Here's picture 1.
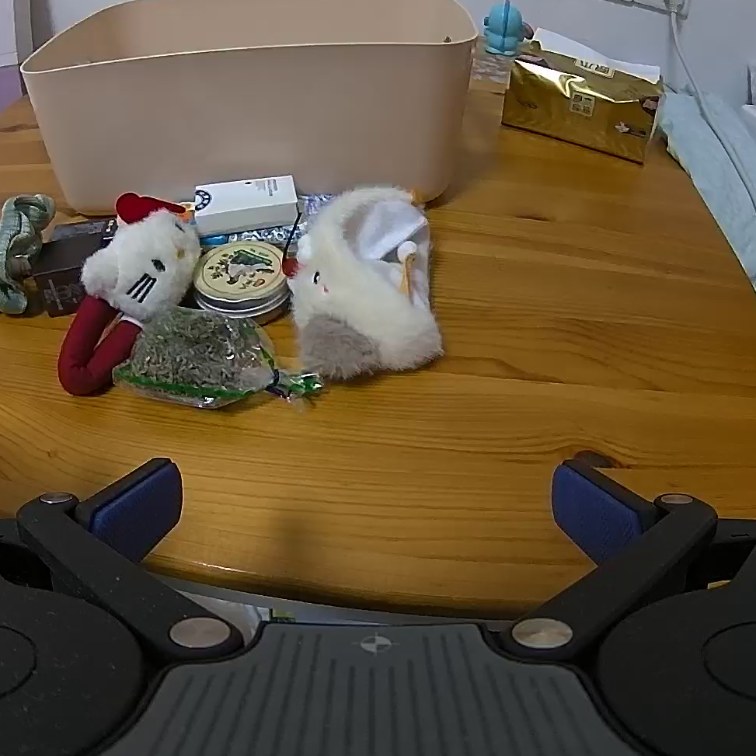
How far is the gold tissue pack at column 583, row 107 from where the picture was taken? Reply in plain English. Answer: Looks like 17 in.
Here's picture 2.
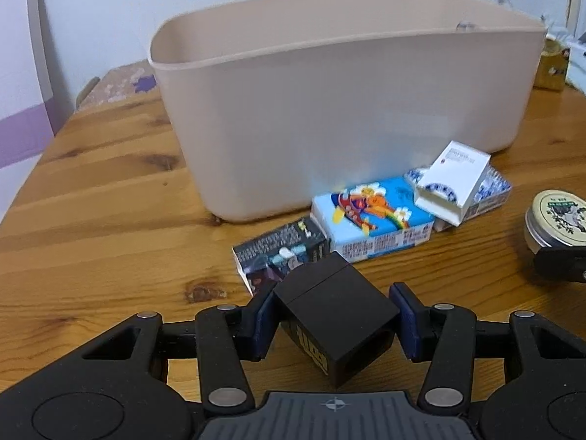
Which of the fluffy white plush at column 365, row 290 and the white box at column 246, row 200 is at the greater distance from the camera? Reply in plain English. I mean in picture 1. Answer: My answer is the white box.
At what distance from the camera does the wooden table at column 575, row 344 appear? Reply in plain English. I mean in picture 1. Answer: That's 12 in.
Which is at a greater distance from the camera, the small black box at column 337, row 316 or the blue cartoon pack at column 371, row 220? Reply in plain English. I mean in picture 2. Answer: the blue cartoon pack
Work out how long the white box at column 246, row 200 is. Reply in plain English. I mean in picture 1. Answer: It measures roughly 2 in.
